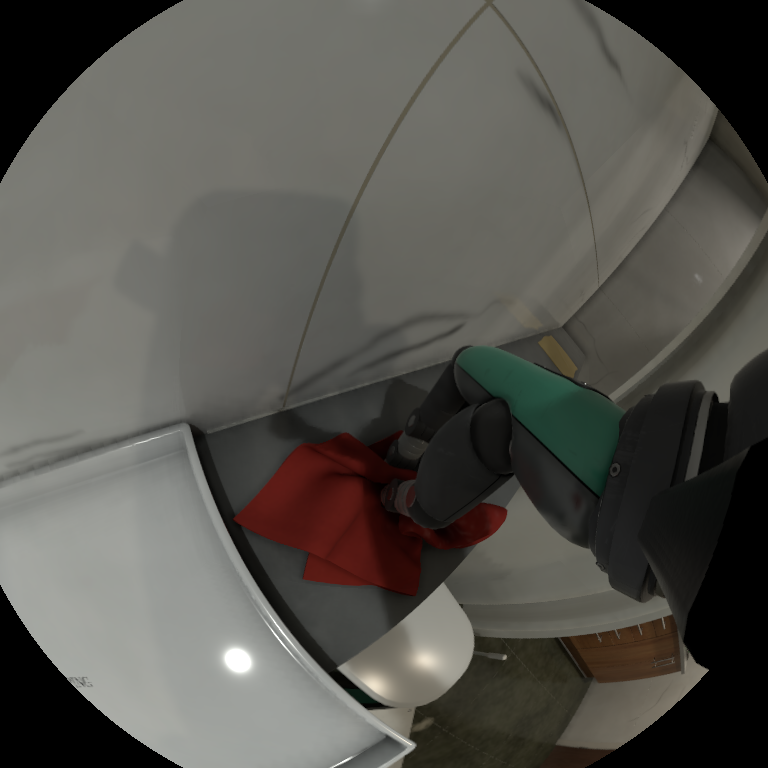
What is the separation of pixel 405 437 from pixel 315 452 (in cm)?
6.8

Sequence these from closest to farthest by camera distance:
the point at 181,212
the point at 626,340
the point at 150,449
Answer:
the point at 181,212 → the point at 150,449 → the point at 626,340

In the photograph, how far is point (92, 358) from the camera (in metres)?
0.062

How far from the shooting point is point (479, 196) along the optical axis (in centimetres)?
12.3

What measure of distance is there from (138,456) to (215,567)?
0.296 ft

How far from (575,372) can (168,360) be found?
3.236 feet

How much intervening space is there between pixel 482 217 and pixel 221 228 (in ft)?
0.505

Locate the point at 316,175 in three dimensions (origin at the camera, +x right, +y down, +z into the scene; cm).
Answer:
(-2.5, -7.7, 7.3)

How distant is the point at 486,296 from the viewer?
0.843 feet

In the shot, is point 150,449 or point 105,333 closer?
point 105,333

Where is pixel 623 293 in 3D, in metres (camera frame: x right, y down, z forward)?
(1.120, -0.423, 0.803)

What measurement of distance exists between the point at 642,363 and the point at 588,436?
4.562 ft

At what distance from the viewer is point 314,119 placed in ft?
0.171

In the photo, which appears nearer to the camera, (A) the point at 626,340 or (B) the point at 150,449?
(B) the point at 150,449

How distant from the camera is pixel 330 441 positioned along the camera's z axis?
16.8 centimetres

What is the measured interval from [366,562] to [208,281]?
0.633ft

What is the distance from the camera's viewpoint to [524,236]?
188 millimetres

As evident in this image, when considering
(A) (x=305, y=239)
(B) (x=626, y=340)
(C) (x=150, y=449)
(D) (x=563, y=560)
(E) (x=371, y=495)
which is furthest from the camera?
(B) (x=626, y=340)

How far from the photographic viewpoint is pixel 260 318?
0.390ft

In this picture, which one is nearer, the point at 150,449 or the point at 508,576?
the point at 150,449

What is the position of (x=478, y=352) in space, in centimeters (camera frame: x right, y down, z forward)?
(5.0, -1.7, 13.1)

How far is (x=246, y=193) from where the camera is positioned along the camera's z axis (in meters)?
0.064

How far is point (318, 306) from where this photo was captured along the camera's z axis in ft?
0.451
